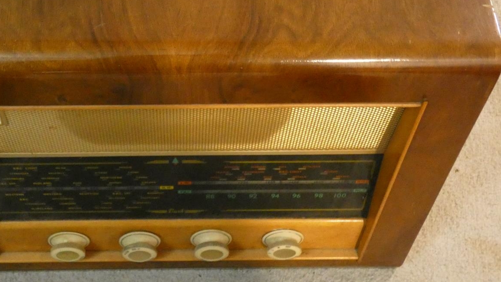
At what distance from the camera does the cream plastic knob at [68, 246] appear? 106.4 centimetres
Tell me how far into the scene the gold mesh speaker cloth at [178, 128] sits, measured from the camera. 95.2 centimetres
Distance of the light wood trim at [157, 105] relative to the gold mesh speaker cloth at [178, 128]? 6.4 centimetres
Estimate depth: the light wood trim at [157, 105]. 89.6 centimetres
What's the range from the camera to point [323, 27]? 88.1 centimetres
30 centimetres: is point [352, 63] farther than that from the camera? yes
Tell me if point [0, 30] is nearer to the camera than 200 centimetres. yes
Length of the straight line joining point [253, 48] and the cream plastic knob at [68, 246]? 32.8 centimetres
